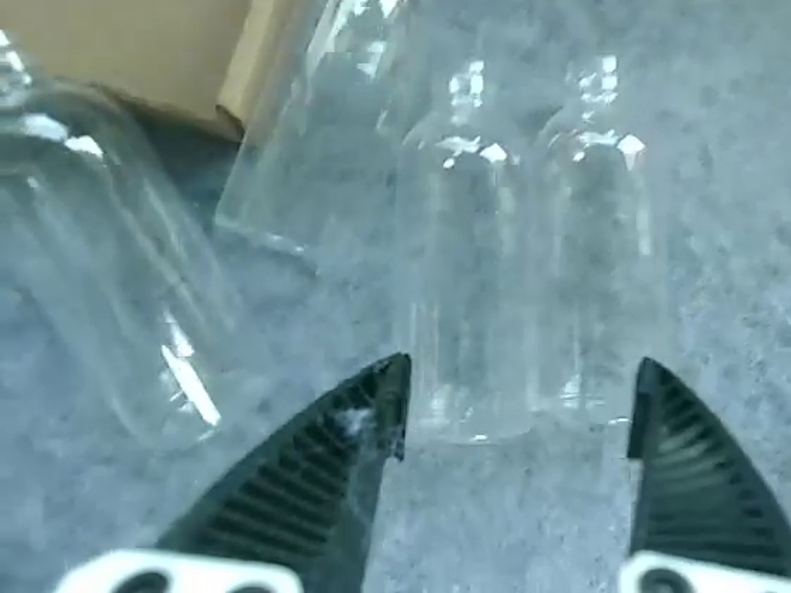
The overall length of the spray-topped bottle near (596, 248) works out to 13 cm.
